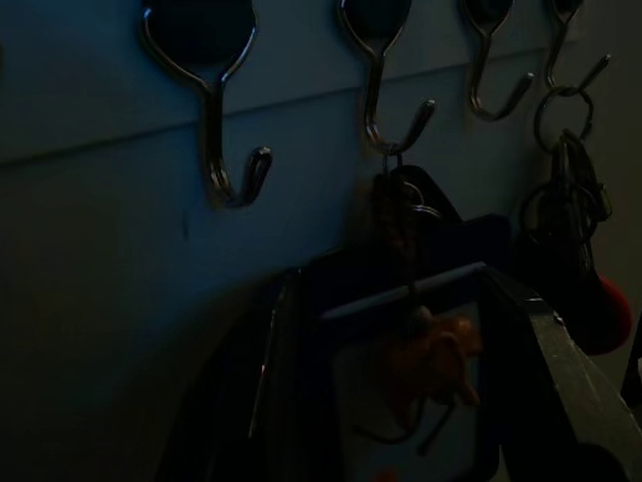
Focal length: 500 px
Question: If you stretched a string from the spot at pixel (x=327, y=60) straight to the spot at pixel (x=322, y=312), how long would it be, in mm?
Answer: Approximately 54 millimetres

Question: If you stretched a string from the spot at pixel (x=366, y=190) straight to the spot at pixel (x=484, y=281), how long would it be, in mm?
Answer: Approximately 38 millimetres

Question: Which of these two is further from the camera: the spot at pixel (x=322, y=312), the spot at pixel (x=54, y=180)?
Answer: The spot at pixel (x=322, y=312)

